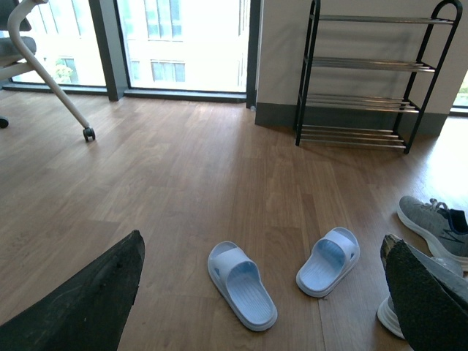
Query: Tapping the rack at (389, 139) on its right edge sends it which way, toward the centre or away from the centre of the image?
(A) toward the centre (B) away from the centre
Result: A
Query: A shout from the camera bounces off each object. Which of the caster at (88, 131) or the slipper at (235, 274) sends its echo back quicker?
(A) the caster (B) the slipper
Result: B
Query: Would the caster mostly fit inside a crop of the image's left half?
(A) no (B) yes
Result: B
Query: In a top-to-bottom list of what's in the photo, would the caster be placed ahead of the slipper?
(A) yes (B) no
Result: A
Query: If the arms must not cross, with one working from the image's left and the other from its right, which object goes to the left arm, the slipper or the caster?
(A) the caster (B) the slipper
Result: A
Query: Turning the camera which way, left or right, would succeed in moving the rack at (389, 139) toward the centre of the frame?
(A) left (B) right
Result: B
